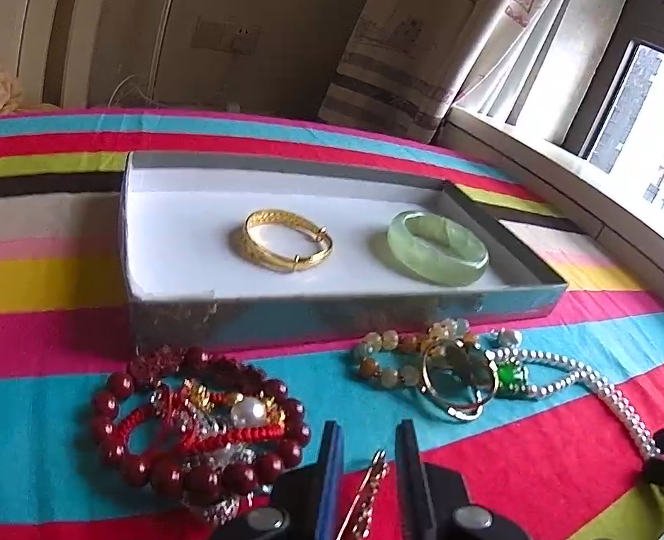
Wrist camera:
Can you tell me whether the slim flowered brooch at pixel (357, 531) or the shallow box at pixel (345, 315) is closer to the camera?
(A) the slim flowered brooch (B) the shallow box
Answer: A
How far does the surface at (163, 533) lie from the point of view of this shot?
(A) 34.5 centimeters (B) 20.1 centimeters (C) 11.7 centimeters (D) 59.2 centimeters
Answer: C
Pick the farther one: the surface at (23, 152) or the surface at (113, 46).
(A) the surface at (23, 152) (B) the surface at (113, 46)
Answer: B
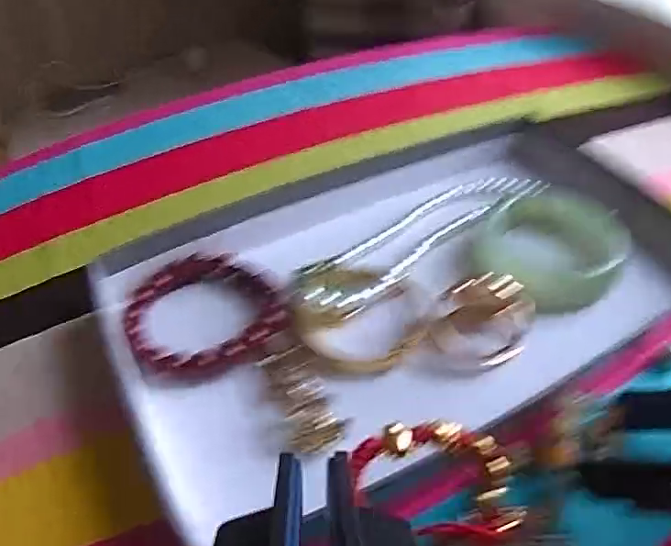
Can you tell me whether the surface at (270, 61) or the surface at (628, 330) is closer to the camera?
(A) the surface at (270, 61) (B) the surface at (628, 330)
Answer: B
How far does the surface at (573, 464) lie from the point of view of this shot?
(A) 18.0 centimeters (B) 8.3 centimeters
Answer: A
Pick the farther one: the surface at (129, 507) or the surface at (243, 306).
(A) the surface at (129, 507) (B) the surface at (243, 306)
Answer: B
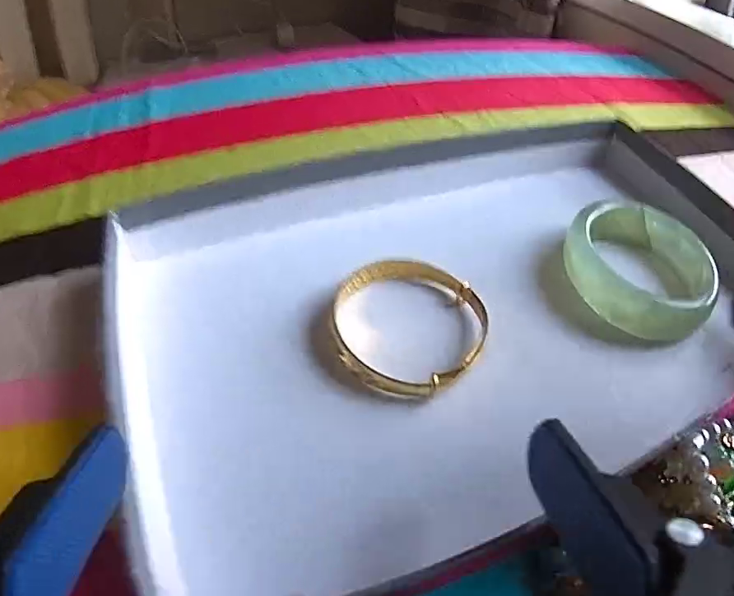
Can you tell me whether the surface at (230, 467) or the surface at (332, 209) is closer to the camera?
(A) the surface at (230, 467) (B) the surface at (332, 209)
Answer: A
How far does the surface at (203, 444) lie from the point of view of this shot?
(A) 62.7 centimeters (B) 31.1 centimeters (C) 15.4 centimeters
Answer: C
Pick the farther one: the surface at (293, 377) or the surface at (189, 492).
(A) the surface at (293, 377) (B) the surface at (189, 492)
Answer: A
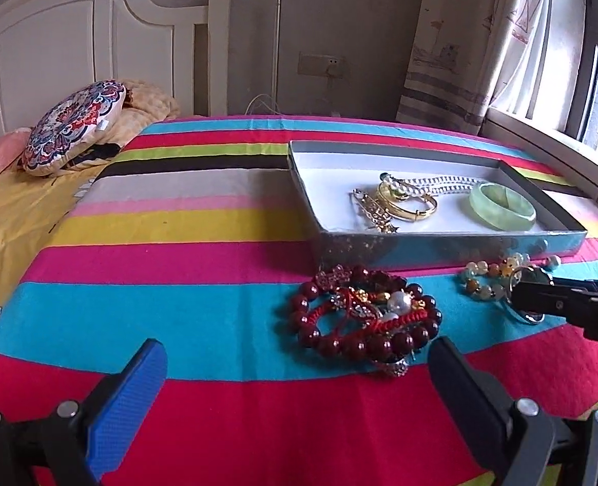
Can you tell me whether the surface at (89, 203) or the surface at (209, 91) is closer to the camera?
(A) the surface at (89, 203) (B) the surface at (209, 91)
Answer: A
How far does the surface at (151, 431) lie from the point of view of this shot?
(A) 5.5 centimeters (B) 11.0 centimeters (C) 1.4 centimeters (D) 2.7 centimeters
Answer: B
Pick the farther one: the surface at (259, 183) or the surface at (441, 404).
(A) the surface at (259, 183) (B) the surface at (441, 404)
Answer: A
